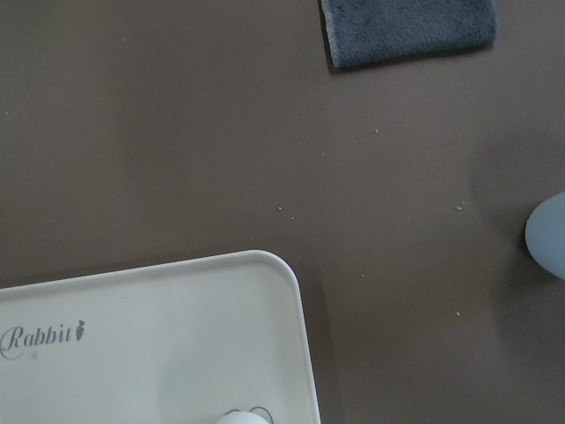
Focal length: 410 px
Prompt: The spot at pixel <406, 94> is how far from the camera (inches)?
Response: 12.3in

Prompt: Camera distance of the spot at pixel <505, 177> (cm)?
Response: 29.8cm

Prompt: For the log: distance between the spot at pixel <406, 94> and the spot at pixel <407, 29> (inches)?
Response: 1.8in

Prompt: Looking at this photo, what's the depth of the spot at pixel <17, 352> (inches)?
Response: 14.1in

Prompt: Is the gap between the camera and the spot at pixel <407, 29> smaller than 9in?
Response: No

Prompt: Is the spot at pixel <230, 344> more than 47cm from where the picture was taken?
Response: No

